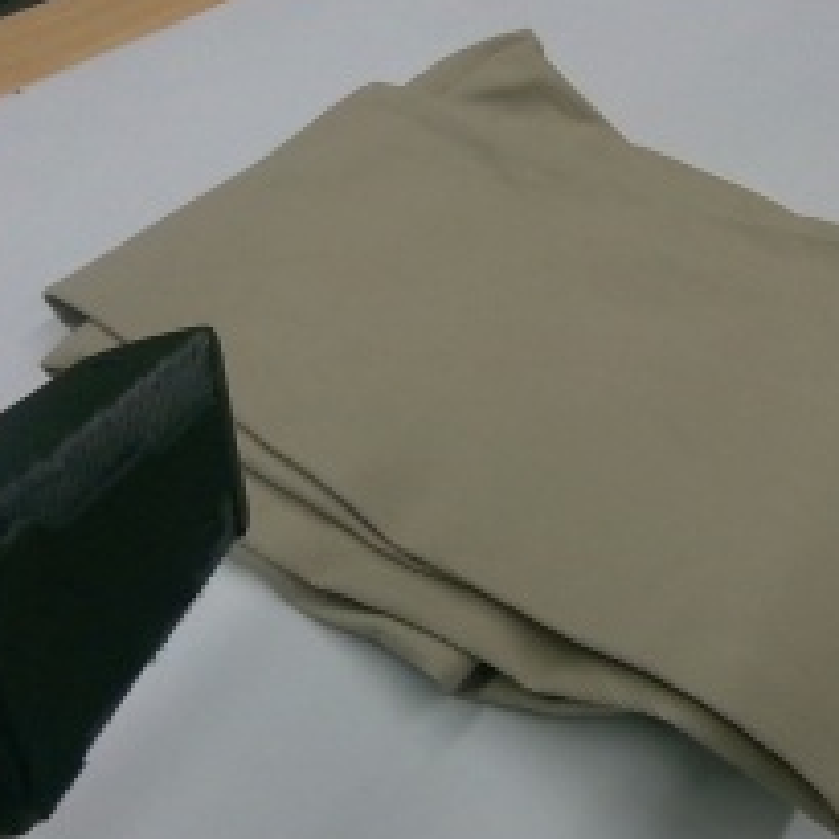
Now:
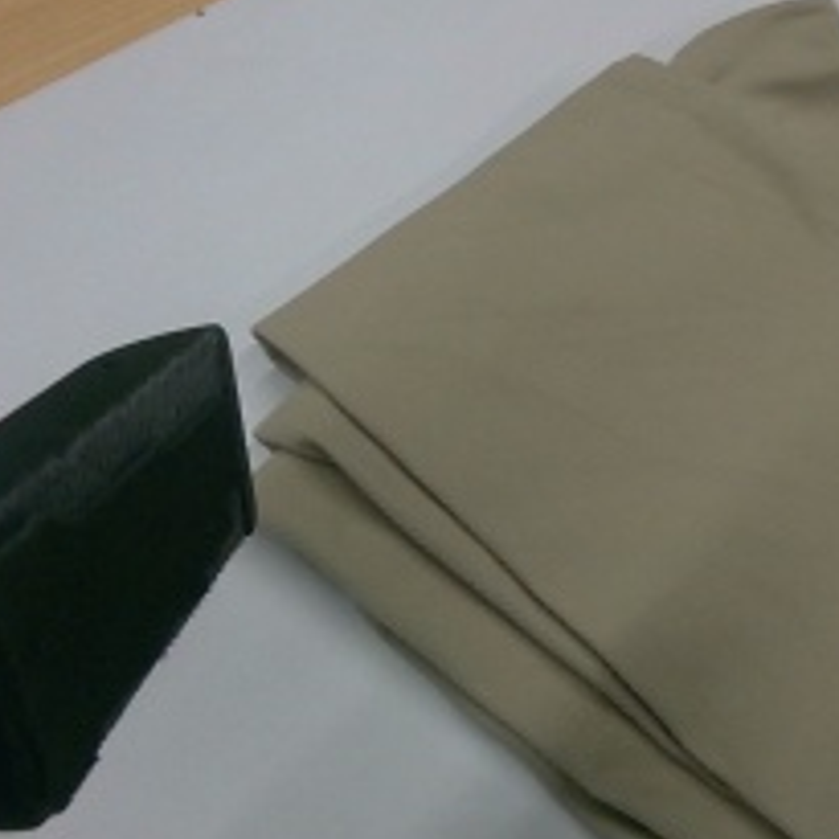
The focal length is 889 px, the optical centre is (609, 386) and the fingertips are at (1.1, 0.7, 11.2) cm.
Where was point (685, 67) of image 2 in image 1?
[418, 87]
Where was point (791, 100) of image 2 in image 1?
[505, 104]
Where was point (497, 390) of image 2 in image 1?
[253, 316]
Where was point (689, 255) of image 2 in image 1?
[415, 214]
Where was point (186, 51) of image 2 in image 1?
[9, 116]
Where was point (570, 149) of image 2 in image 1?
[322, 149]
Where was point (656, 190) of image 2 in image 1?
[390, 171]
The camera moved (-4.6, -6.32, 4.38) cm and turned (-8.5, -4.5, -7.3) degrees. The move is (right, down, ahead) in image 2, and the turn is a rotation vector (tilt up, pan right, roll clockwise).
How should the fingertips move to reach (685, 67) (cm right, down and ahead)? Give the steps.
Same point in image 1: (418, 87)
Lens distortion: small
With the camera's turn undone = (418, 87) rotated by (8.5, 4.5, 7.3) degrees = (530, -83)
Disparity in x = 530 - 685 = -155 px
Pixels from centre = 530 - 609 = -79 px
Depth = (focal length * move right - pixels from centre * move ahead) / disparity = (889 * (-4.6) - (-79) * 4.38) / (-155) = (-4089.4 - (-346.02)) / (-155) = -3743.38 / (-155) = 24.2 cm
Right of the camera = (x - centre x) * depth / focal length = (685 - 609) * 24.2 / 889 = 2.1 cm
Down from the camera = (y - centre y) * depth / focal length = (67 - 386) * 24.2 / 889 = -8.7 cm
From the fingertips = (right, down, depth) - fingertips = (2.1, -8.7, 24.2) - (1.1, 0.7, 11.2) = (1.0, -9.4, 13.0) cm
Between the fingers? no
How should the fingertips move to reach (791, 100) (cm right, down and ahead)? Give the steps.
Same point in image 1: (505, 104)
Lens distortion: small
With the camera's turn undone = (505, 104) rotated by (8.5, 4.5, 7.3) degrees = (618, -55)
Disparity in x = 618 - 791 = -173 px
Pixels from centre = 618 - 609 = 9 px
Depth = (focal length * move right - pixels from centre * move ahead) / disparity = (889 * (-4.6) - 9 * 4.38) / (-173) = (-4089.4 - 39.42) / (-173) = -4128.82 / (-173) = 23.9 cm
Right of the camera = (x - centre x) * depth / focal length = (791 - 609) * 23.9 / 889 = 4.9 cm
Down from the camera = (y - centre y) * depth / focal length = (100 - 386) * 23.9 / 889 = -7.7 cm
From the fingertips = (right, down, depth) - fingertips = (4.9, -7.7, 23.9) - (1.1, 0.7, 11.2) = (3.8, -8.4, 12.7) cm
Between the fingers? no
